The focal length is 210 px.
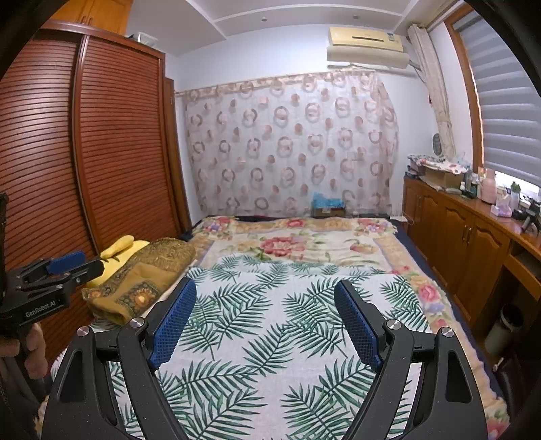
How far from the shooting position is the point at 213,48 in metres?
1.694

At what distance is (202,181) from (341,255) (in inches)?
70.14

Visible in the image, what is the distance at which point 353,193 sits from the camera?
1963 millimetres

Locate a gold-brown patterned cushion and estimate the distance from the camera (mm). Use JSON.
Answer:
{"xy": [146, 277], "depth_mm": 424}

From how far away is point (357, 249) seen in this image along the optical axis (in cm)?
105.2

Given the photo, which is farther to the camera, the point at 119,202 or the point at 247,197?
the point at 247,197

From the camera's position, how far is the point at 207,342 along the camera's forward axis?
0.988 ft

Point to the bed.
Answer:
(450, 322)

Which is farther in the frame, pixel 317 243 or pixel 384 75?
pixel 384 75

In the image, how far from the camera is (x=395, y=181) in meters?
1.848

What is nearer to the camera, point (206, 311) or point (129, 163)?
point (206, 311)

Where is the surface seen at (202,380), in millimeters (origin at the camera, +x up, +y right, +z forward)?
(-224, -89, 229)

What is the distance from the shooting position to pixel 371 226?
129.0cm

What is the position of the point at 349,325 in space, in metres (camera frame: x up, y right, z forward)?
(-0.052, 0.044, 0.092)

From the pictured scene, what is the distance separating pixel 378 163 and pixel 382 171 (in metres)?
0.084

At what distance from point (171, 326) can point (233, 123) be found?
2.206m

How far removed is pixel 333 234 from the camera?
1.261m

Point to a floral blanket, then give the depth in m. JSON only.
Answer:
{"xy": [294, 243], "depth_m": 1.209}

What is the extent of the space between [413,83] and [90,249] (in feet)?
9.741

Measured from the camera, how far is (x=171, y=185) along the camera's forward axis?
4.355ft
